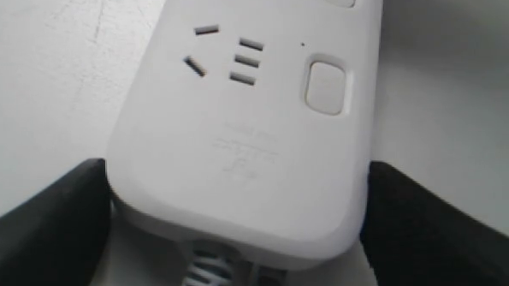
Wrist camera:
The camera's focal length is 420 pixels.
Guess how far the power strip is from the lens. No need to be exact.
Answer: 113 millimetres.
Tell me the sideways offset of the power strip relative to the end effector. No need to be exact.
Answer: For the power strip: 3 millimetres right.
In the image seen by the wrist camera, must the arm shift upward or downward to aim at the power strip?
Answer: Go up.
